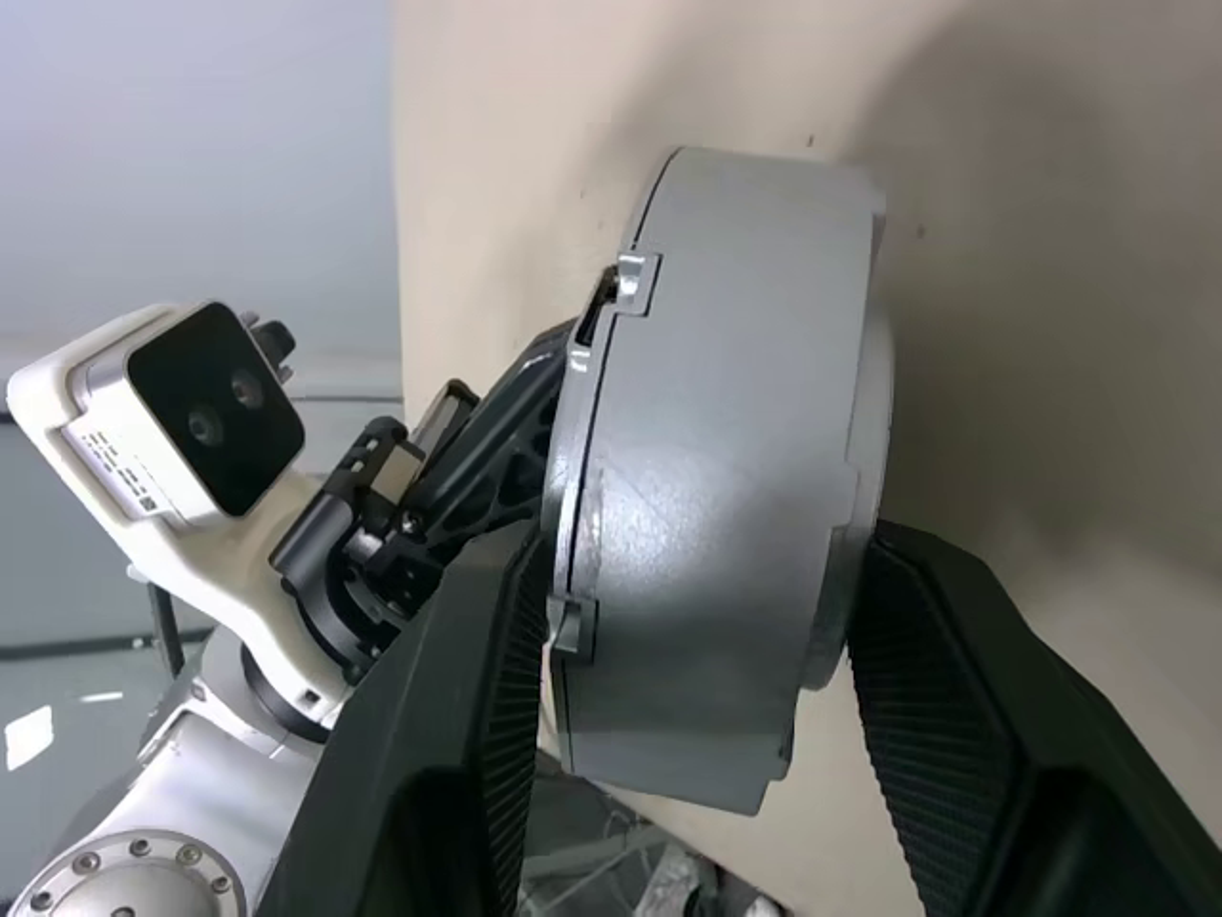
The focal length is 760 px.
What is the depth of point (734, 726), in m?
0.09
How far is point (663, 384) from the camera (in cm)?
8.2
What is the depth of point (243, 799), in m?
0.19
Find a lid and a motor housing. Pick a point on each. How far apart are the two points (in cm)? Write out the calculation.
Lid: at (571, 478), depth ≈ 8.2 cm
Motor housing: at (737, 516), depth ≈ 7.8 cm
Difference across the image ≈ 1.8 cm
Depth difference = 8.2 - 7.8 = 0.4 cm
Straight-line distance = √(difference across the image² + depth difference²) = √(1.8² + 0.4²) = 1.8 cm
